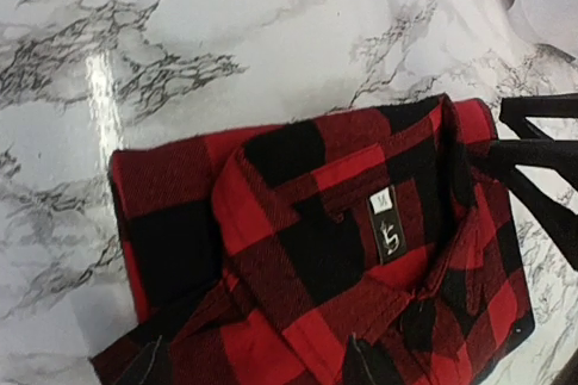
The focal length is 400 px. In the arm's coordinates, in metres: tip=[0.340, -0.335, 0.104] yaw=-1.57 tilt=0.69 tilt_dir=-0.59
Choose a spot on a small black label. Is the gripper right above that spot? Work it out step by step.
Small black label: at (387, 227)
Spot straight below the gripper: (186, 300)
Error right in the picture: about 0.098 m
Error up in the picture: about 0.026 m
Picture right, in the arm's axes = (cos(yaw), sin(yaw)) = (cos(-1.57), sin(-1.57)) = (0.001, -1.000)
Picture up, in the arm's axes = (-sin(yaw), cos(yaw)) = (1.000, 0.001)
Move = error right * picture right + error up * picture up = 0.098 * (0.001, -1.000) + 0.026 * (1.000, 0.001) = (0.026, -0.098) m
Target = tip + move = (0.340, -0.335) + (0.026, -0.098) = (0.366, -0.433) m
Distance to move = sqrt(0.026^2 + (-0.098)^2) = 0.101 m
Lined up (within 0.02 m)? 0.101 >= 0.02, so no
